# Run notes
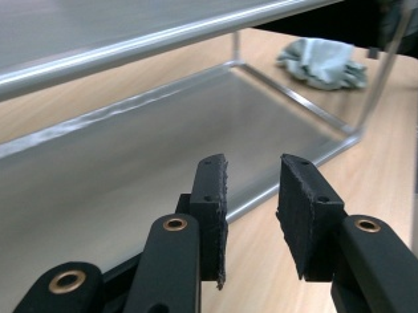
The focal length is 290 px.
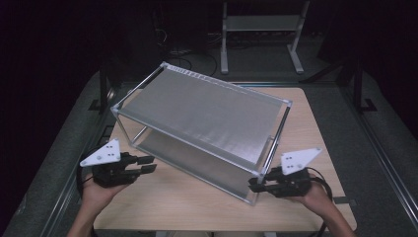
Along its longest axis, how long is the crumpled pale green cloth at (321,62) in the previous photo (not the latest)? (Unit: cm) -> 15 centimetres
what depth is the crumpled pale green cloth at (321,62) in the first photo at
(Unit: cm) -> 48 centimetres
